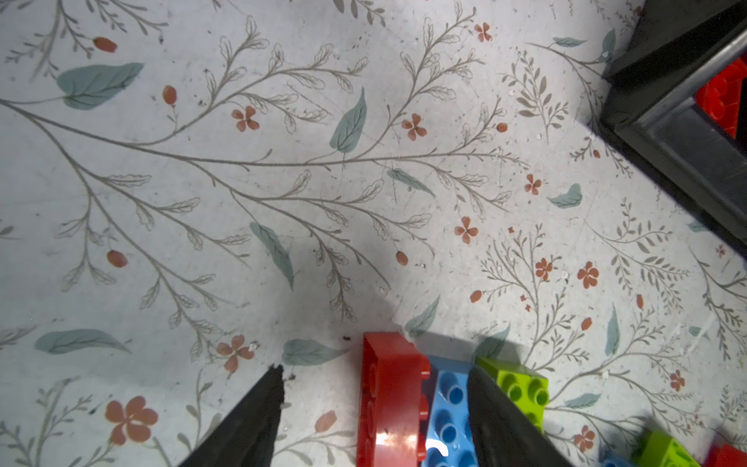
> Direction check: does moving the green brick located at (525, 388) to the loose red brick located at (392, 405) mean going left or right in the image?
Left.
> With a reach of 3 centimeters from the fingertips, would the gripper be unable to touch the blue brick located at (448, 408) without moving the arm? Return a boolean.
True
